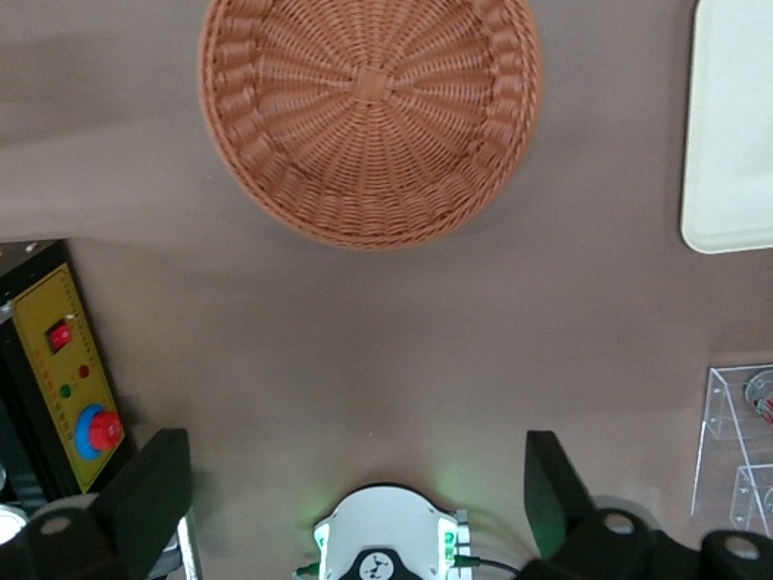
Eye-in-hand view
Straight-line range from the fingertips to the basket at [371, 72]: 16.4 in.
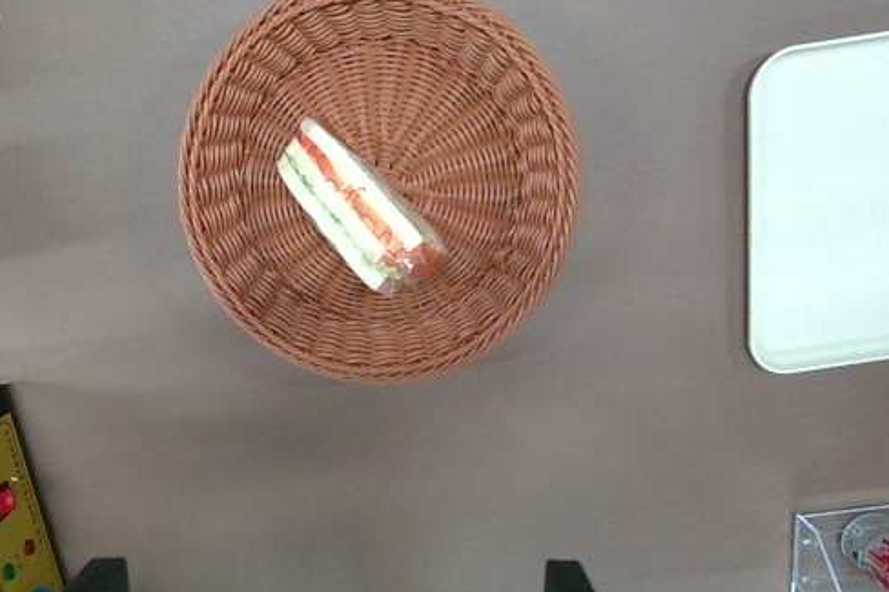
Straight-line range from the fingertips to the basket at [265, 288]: 16.7 in.
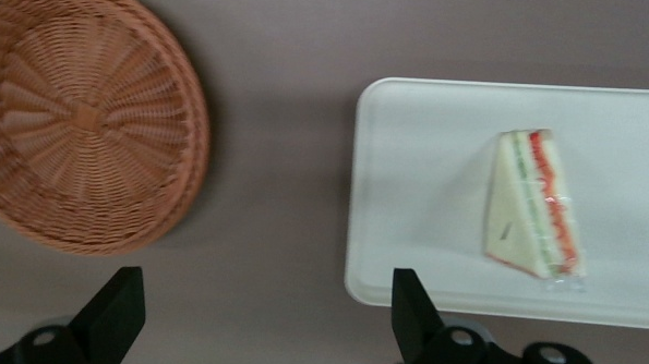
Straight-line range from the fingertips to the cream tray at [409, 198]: 12.9 in.
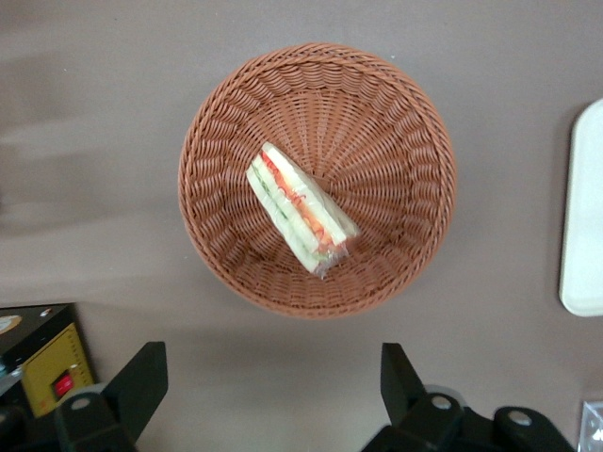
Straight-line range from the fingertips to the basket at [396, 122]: 12.1 in.
